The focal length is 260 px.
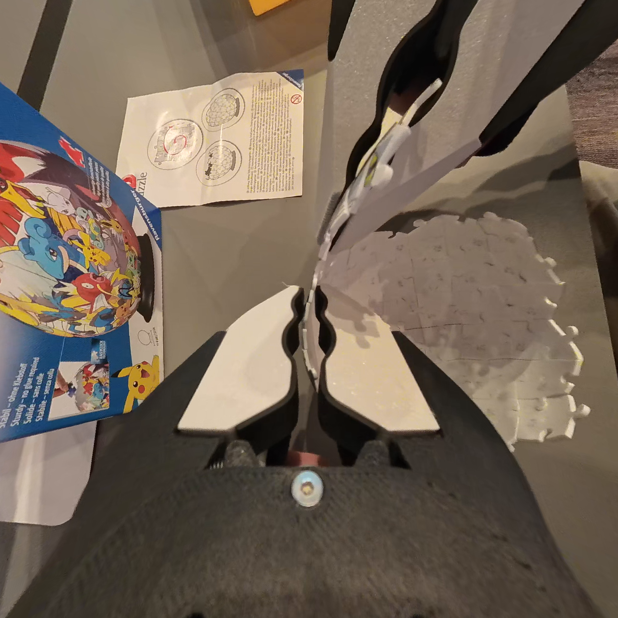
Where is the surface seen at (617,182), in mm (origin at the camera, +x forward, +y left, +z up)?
(241, -287, 117)

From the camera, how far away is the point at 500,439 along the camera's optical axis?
0.061 meters

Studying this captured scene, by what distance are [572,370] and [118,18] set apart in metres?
0.585

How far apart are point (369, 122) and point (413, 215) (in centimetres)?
14.8

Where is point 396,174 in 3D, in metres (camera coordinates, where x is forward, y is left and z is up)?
(0.094, -0.032, 0.048)

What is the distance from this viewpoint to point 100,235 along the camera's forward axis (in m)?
0.189

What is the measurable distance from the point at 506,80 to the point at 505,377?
0.133 meters

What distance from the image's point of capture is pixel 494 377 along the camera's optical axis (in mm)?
147

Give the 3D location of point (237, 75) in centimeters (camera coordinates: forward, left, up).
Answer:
(27.8, 7.7, 25.0)

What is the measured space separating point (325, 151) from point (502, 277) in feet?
0.367

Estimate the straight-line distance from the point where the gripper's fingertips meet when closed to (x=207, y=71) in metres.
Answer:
0.320

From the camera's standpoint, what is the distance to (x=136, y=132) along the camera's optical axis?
11.48 inches

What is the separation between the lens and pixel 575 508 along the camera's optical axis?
167mm

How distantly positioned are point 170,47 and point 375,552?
0.475 meters

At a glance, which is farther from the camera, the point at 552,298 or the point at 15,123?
the point at 15,123

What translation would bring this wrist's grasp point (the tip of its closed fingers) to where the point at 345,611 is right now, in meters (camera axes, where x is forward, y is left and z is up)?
(-0.106, -0.005, -0.053)

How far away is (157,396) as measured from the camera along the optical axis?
0.071 meters

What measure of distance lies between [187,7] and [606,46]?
0.450m

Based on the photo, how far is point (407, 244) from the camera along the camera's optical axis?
0.519ft

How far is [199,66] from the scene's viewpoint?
0.297m

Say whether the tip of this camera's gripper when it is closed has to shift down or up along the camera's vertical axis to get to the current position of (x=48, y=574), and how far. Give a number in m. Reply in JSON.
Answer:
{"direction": "down", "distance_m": 0.054}

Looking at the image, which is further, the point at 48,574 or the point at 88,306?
the point at 88,306

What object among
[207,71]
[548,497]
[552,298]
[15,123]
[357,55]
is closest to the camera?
[357,55]

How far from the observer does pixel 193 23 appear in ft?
1.021

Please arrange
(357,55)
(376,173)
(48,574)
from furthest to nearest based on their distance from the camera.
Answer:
(357,55)
(376,173)
(48,574)

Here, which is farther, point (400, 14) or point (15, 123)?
point (15, 123)

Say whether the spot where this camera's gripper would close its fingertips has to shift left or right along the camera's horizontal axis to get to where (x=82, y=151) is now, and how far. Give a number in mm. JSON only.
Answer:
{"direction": "left", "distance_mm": 163}
